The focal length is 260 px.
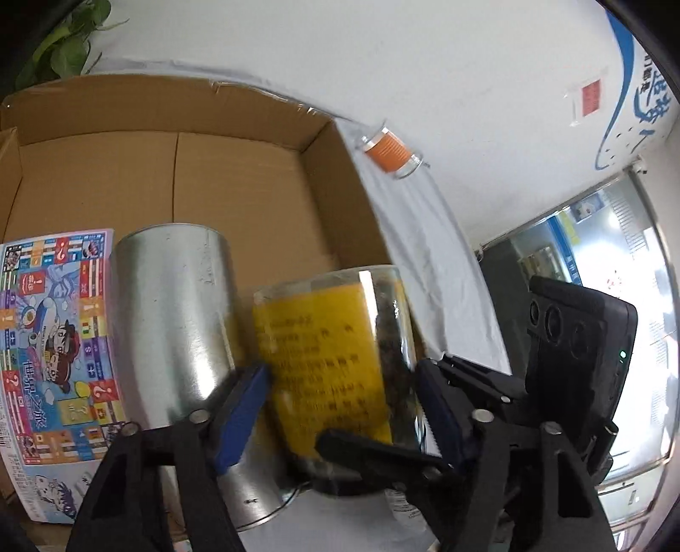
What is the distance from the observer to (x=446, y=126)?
1.747 feet

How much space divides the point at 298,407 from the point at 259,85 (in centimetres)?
47.8

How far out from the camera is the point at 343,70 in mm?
344

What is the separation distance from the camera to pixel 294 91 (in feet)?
1.202

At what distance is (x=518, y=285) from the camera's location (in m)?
2.169

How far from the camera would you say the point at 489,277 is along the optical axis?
2300mm

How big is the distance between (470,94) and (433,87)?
11.2 centimetres

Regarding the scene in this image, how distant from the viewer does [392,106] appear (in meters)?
0.452

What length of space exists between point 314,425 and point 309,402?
0.011 metres

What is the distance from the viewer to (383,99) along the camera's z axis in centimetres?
42.9

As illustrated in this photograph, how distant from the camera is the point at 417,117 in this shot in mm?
491

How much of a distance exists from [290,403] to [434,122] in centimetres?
66.4

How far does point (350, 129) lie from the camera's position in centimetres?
49.7

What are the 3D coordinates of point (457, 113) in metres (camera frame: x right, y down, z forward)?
(0.290, -0.434, 0.488)

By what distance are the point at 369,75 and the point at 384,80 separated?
34mm

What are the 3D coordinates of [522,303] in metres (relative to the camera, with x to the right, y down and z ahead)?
(1.815, 0.128, 2.155)

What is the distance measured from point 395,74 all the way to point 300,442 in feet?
1.844

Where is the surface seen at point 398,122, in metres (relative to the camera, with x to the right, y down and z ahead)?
(0.136, -0.384, 0.501)
